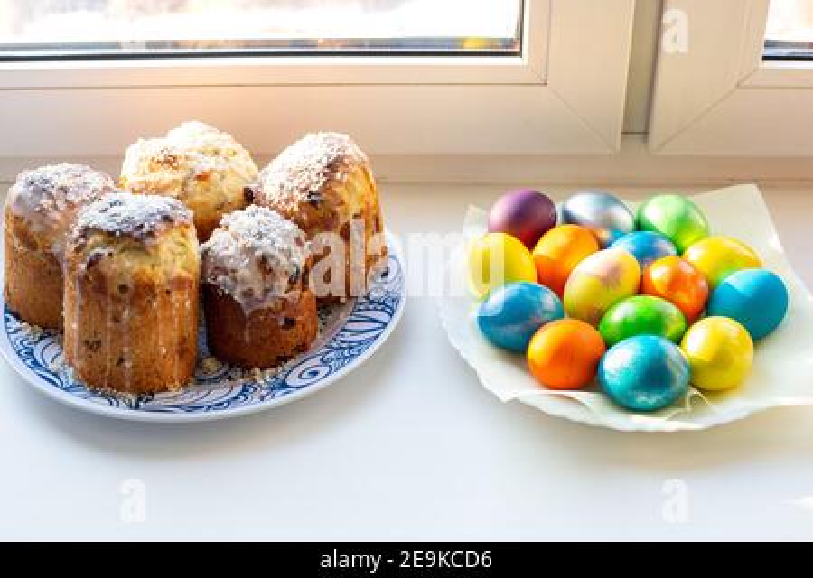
**Is the orange egg at (566, 354)'s width under 30 millimeters?**
no

**What's the straight distance from the green egg at (642, 320) over to the orange egg at (566, 354) in mm? No need to be exact.**
57 millimeters

**Determine whether the easter cake at (132, 295) is narrower than 200 millimeters.**
yes

**I need the width of the yellow egg at (718, 353). (in mm) No need to be exact.**
43 millimeters

**how long is the thing, the easter cake at (132, 295)
(in mm) No need to be exact.**
118 millimeters

